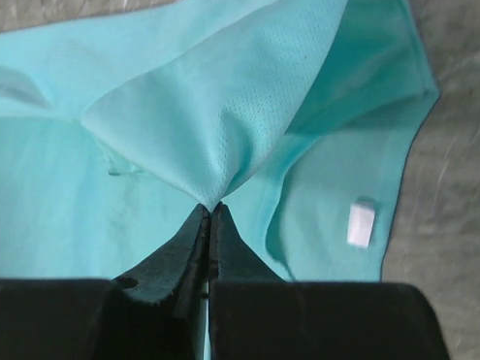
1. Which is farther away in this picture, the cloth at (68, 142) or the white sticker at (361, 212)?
The cloth.
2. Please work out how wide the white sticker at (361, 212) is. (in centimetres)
It's about 1.5 centimetres across.
